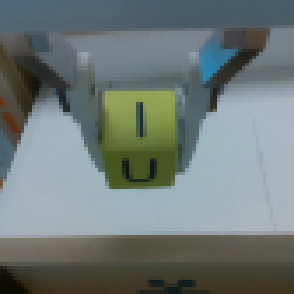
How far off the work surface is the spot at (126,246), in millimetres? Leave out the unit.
80
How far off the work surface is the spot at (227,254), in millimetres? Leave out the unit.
79
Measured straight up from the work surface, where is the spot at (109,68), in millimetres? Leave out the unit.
17
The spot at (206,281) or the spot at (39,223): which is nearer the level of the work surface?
spot at (39,223)
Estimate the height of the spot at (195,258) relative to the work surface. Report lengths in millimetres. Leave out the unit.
80
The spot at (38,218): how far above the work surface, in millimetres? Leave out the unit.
0
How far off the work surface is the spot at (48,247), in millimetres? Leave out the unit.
81
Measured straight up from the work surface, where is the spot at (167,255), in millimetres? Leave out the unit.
79
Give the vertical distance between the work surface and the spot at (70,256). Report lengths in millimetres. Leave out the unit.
79
